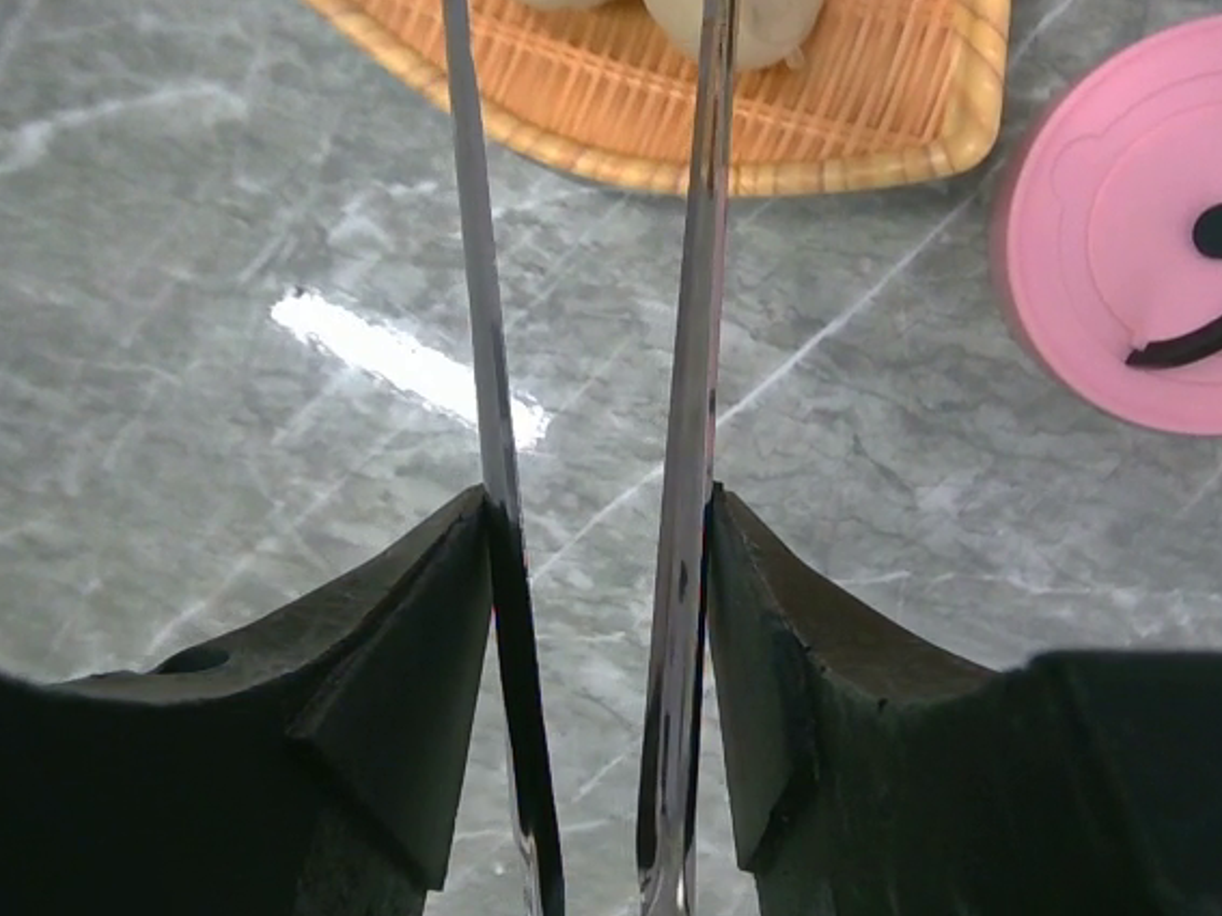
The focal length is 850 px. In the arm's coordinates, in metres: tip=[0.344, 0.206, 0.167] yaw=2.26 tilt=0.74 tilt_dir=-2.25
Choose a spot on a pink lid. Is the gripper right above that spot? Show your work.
Pink lid: pixel (1173, 223)
Where the gripper would land: (696, 387)
Error right in the picture ≈ 0.144 m
Error up in the picture ≈ 0.055 m
Picture right, in the arm's axes = (cos(yaw), sin(yaw)) = (cos(2.26), sin(2.26)) = (-0.636, 0.772)
Picture up, in the arm's axes = (-sin(yaw), cos(yaw)) = (-0.772, -0.636)
Move = error right × picture right + error up × picture up = 0.144 × (-0.636, 0.772) + 0.055 × (-0.772, -0.636) = (-0.134, 0.076) m
Goal = tip + move = (0.344, 0.206) + (-0.134, 0.076) = (0.210, 0.282) m
Distance to move = √((-0.134)² + 0.076²) = 0.154 m
Lined up (within 0.02 m)? 0.154 ≥ 0.02, so no
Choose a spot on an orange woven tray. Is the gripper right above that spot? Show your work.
Orange woven tray: pixel (871, 93)
Where the gripper would land: (696, 387)
Error right in the picture ≈ 0.054 m
Error up in the picture ≈ 0.093 m
Picture right, in the arm's axes = (cos(yaw), sin(yaw)) = (cos(2.26), sin(2.26)) = (-0.636, 0.772)
Picture up, in the arm's axes = (-sin(yaw), cos(yaw)) = (-0.772, -0.636)
Move = error right × picture right + error up × picture up = 0.054 × (-0.636, 0.772) + 0.093 × (-0.772, -0.636) = (-0.106, -0.017) m
Goal = tip + move = (0.344, 0.206) + (-0.106, -0.017) = (0.238, 0.189) m
Distance to move = √((-0.106)² + (-0.017)²) = 0.107 m
Lined up (within 0.02 m)? 0.107 ≥ 0.02, so no
